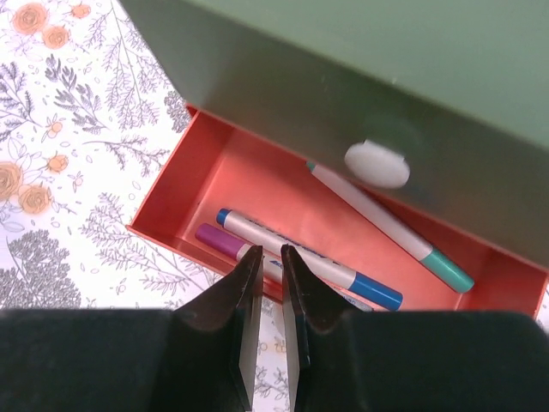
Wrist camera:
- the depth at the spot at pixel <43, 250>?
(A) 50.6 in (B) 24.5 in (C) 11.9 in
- (C) 11.9 in
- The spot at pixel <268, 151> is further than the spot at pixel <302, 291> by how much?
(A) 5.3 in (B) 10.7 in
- (A) 5.3 in
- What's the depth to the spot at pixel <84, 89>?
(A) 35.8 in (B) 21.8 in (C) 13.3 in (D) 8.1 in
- (C) 13.3 in
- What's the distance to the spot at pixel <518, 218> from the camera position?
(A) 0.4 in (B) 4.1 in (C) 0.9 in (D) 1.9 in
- (B) 4.1 in
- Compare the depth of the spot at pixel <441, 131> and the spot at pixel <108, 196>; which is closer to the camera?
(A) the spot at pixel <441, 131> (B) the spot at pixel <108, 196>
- (A) the spot at pixel <441, 131>
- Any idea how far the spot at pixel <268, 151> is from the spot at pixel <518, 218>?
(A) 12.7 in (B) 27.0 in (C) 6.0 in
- (C) 6.0 in
